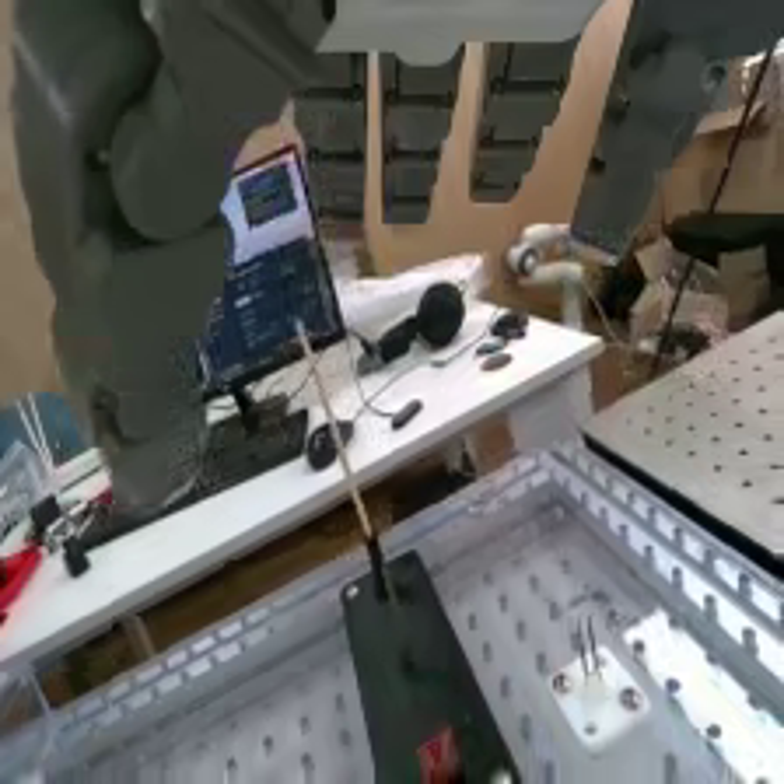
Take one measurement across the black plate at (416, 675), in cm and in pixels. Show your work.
Physical size: about 7.3 cm
Edge pixels: (357, 688), (470, 665)
Size in pixels = sqrt((470 - 357)^2 + (688 - 665)^2) = 115 px
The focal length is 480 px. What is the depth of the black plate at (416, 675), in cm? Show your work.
Depth = focal length * physical size / size in pixels = 480 * 7.3 / 115 = 30.5 cm
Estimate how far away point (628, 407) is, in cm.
47.9
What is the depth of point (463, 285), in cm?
112.8
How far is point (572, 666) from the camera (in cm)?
26.9
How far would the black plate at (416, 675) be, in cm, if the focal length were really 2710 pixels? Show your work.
Depth = focal length * physical size / size in pixels = 2710 * 7.3 / 115 = 172.0 cm
